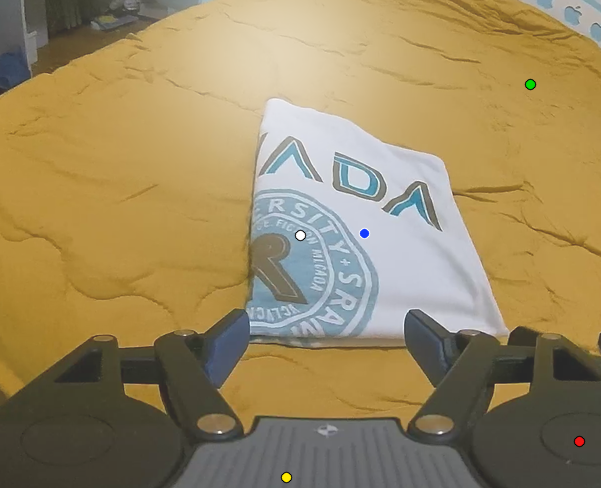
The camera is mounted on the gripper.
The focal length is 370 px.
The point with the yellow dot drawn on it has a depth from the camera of 0.051 m.
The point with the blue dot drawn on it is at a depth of 0.341 m.
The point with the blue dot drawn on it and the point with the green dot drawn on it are 1.018 m apart.
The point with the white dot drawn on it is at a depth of 0.318 m.
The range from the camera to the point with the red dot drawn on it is 0.045 m.
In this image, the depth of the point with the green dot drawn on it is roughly 0.945 m.
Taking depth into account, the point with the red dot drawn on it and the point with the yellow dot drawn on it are 0.051 m apart.
